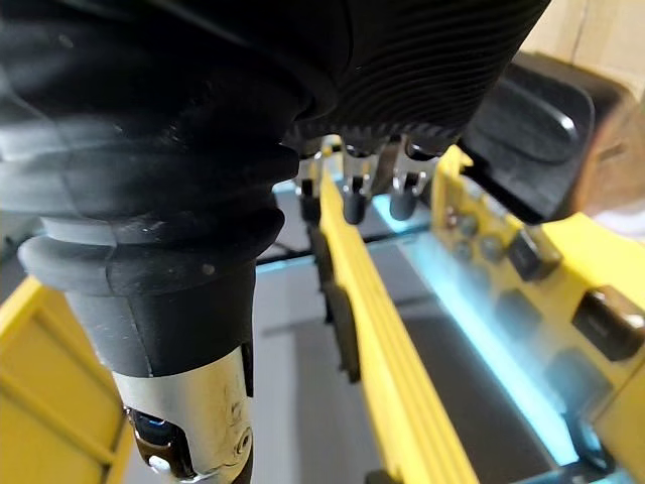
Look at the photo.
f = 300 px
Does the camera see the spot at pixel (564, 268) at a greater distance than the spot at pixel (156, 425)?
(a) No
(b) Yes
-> b
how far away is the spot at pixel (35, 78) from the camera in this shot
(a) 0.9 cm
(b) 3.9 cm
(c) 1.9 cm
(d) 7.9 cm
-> b
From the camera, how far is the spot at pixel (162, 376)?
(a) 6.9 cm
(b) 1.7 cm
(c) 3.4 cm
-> a
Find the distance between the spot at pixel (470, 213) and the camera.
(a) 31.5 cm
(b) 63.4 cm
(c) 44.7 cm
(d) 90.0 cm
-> d
